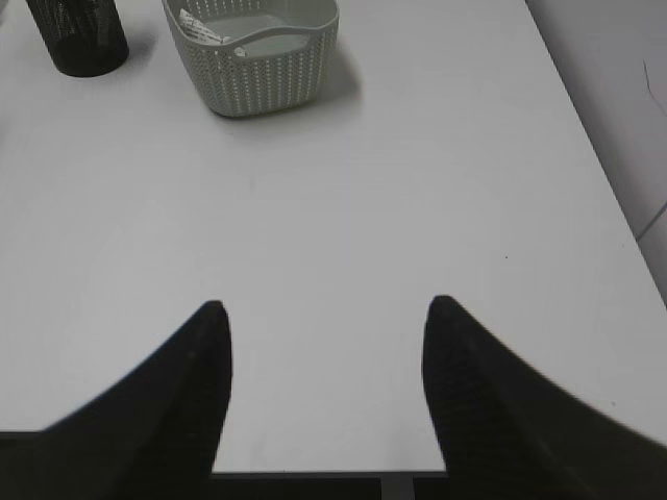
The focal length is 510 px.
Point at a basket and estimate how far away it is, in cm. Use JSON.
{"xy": [273, 66], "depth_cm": 44.7}
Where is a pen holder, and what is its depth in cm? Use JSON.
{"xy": [78, 36], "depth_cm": 50.4}
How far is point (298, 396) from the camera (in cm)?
33.4
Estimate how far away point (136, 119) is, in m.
0.49
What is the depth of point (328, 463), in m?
0.31
